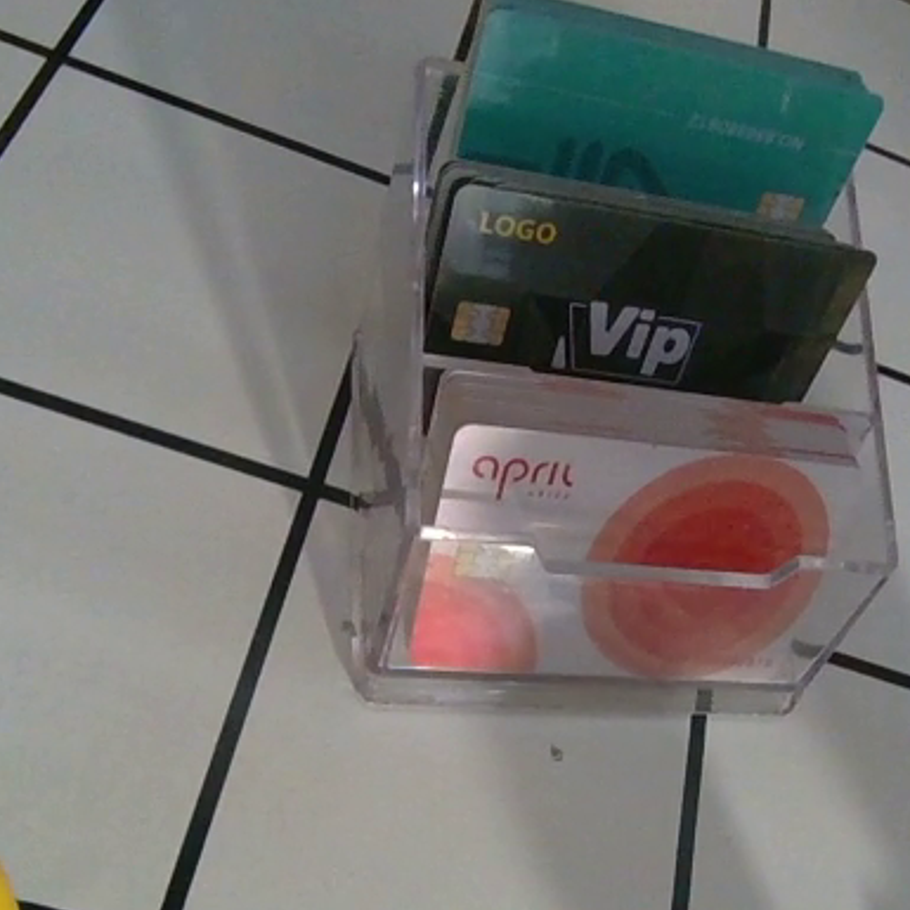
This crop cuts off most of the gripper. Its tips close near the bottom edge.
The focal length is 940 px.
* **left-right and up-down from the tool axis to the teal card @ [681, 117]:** Right: 43 mm, up: 70 mm
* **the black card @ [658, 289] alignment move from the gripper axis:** Right: 38 mm, up: 38 mm
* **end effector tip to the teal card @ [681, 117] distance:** 167 mm
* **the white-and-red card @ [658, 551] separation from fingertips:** 105 mm
